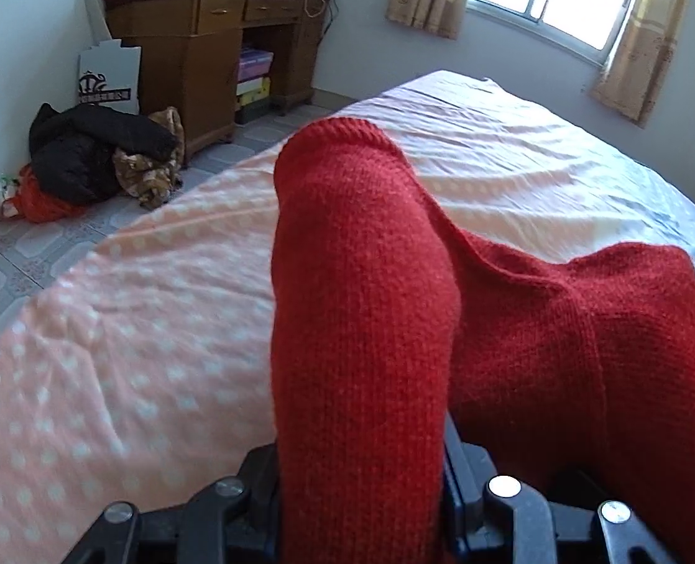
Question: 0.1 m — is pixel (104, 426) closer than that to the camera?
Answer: No

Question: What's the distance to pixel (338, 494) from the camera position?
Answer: About 6.8 cm.

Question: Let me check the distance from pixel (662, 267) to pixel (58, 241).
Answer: Looks like 141.9 cm.

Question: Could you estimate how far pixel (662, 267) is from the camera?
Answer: The depth is 9.8 cm.

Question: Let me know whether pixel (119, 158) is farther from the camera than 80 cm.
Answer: Yes

